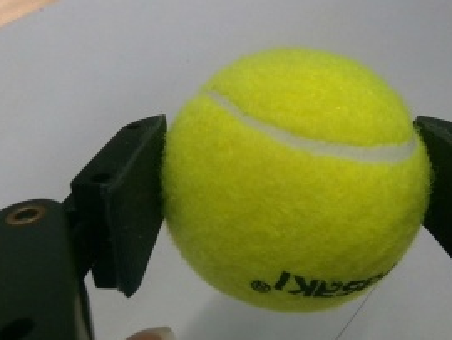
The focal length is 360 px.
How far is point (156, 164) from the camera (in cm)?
9.8
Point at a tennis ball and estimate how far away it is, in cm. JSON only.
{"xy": [297, 161], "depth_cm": 7.8}
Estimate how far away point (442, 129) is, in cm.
10.1
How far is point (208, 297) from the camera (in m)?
0.184
